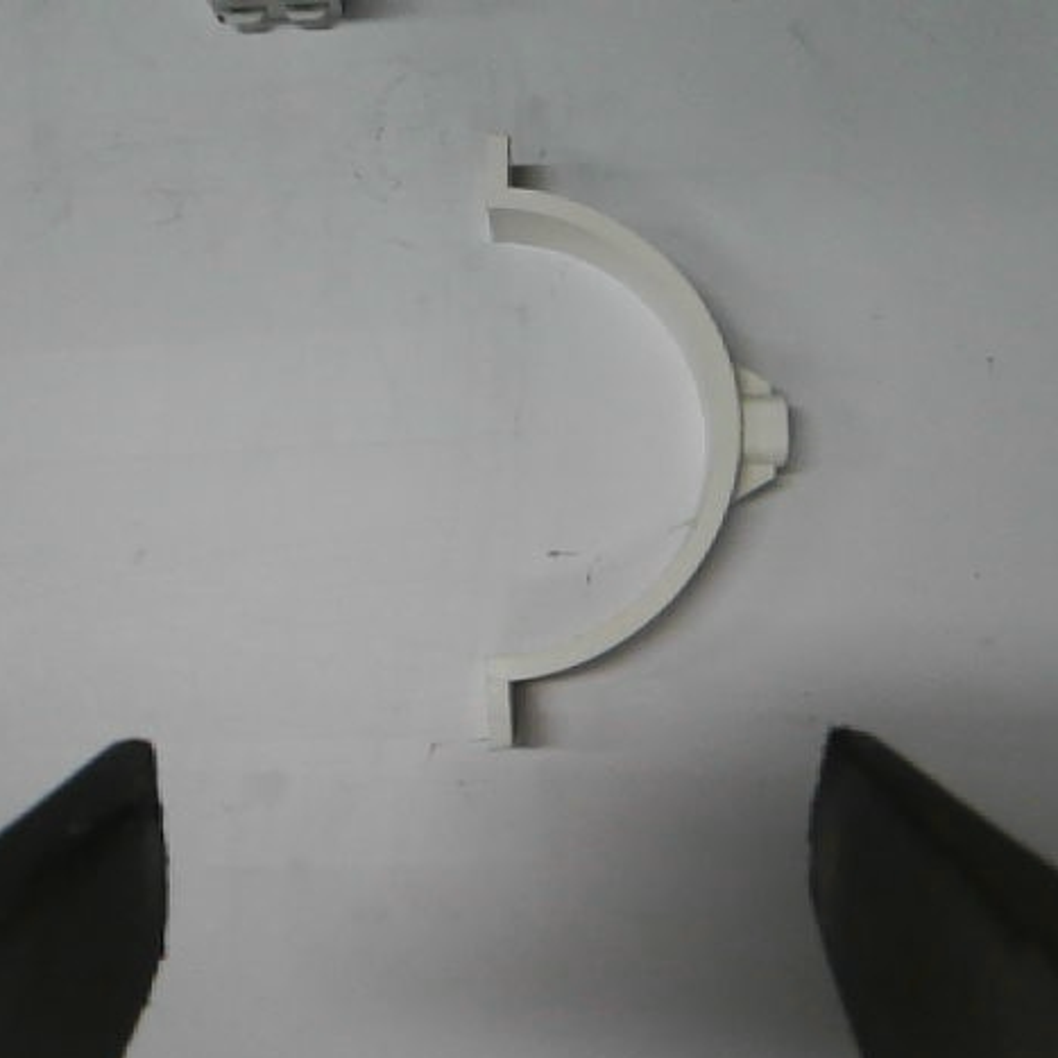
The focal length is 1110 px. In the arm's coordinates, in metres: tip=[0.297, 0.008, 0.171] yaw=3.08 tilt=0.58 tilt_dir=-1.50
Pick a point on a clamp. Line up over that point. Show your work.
Clamp: at (721, 408)
Spot straight below the gripper: (573, 785)
Gap right in the picture ~ 0.041 m
Gap up in the picture ~ 0.090 m
Picture right, in the arm's axes = (cos(yaw), sin(yaw)) = (cos(3.08), sin(3.08)) = (-0.998, 0.062)
Picture up, in the arm's axes = (-sin(yaw), cos(yaw)) = (-0.062, -0.998)
Move = gap right * picture right + gap up * picture up = 0.041 * (-0.998, 0.062) + 0.090 * (-0.062, -0.998) = (-0.046, -0.087) m
Target = tip + move = (0.297, 0.008) + (-0.046, -0.087) = (0.251, -0.079) m
Length of the move = sqrt((-0.046)**2 + (-0.087)**2) = 0.098 m
Lined up before moving (within 0.02 m)? 0.098 >= 0.02, so no
